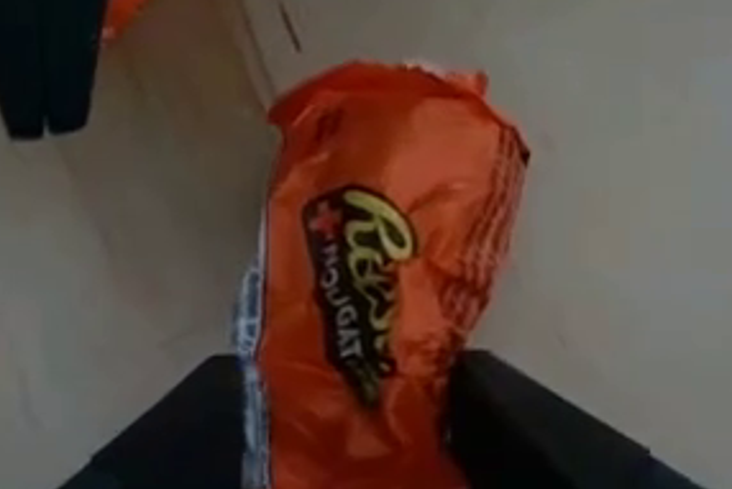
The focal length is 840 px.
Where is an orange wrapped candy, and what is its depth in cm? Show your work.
Pixel: (374, 293)
Edges: (244, 290), (474, 326)
Apparent size = √((474 − 244)² + (326 − 290)²) = 233 px
True size ≈ 3.1 cm
Distance = focal length × true size / apparent size = 840 × 3.1 / 233 = 11.2 cm
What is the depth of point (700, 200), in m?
0.134
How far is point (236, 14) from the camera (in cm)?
14.6
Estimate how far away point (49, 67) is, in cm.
9.5
